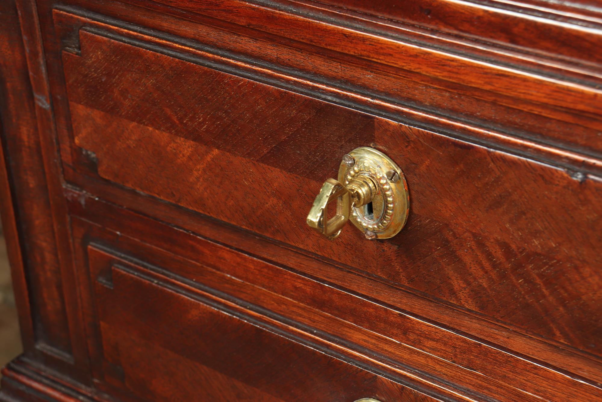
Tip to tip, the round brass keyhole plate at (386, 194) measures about 4 centimeters.
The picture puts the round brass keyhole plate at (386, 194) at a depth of 48 centimeters.
